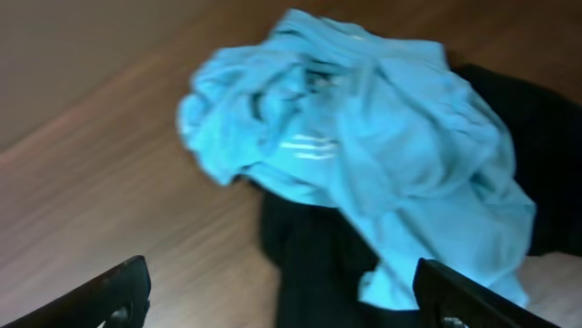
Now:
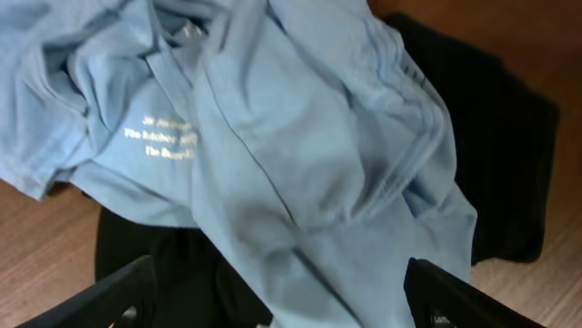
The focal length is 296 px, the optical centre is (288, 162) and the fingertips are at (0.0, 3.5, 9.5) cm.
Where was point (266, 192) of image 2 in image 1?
[378, 176]
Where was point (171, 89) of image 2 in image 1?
[313, 118]
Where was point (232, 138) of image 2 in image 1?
[359, 145]
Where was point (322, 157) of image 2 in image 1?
[414, 156]
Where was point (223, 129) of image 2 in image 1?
[353, 140]
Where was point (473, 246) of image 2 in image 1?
[533, 231]
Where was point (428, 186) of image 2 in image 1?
[490, 179]
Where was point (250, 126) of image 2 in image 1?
[370, 138]
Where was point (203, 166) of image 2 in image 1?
[339, 162]
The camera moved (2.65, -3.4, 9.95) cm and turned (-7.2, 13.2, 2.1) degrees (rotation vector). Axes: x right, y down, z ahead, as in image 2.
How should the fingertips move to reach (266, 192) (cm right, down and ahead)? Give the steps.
In image 1: (378, 176)
Lens distortion: small
Without the rotation = (378, 176) rotated by (7.2, -13.2, -2.1) degrees = (307, 137)
Shift in y = 137 - 192 = -55 px
Pixels from centre = 137 - 162 = -25 px
Depth = (focal length * move down - pixels from centre * move ahead) / shift = (296 * (-3.4) - (-25) * 9.95) / (-55) = (-1006.4 - (-248.75)) / (-55) = -757.65 / (-55) = 13.8 cm
Right of the camera = (x - centre x) * depth / focal length = (266 - 288) * 13.8 / 296 = -1.0 cm
Down from the camera = (y - centre y) * depth / focal length = (192 - 162) * 13.8 / 296 = 1.4 cm
Offset = (right, down, depth) - fingertips = (-1.0, 1.4, 13.8) - (0.0, 3.5, 9.5) = (-1.0, -2.1, 4.3) cm
Would closing now pinch that exact spot? no
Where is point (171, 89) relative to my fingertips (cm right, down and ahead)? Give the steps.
In image 1: (313, 118)
Lens distortion: small
Without the rotation = (313, 118) rotated by (7.2, -13.2, -2.1) degrees = (242, 79)
Shift in x = 242 - 171 = 71 px
Pixels from centre = 242 - 288 = -46 px
Depth = (focal length * move right - pixels from centre * move ahead) / shift = (296 * 2.65 - (-46) * 9.95) / 71 = (784.4 - (-457.7)) / 71 = 1242.1 / 71 = 17.5 cm
Right of the camera = (x - centre x) * depth / focal length = (171 - 288) * 17.5 / 296 = -6.9 cm
Down from the camera = (y - centre y) * depth / focal length = (89 - 162) * 17.5 / 296 = -4.3 cm
Offset = (right, down, depth) - fingertips = (-6.9, -4.3, 17.5) - (0.0, 3.5, 9.5) = (-6.9, -7.8, 8.0) cm
Would closing now pinch that exact spot? no
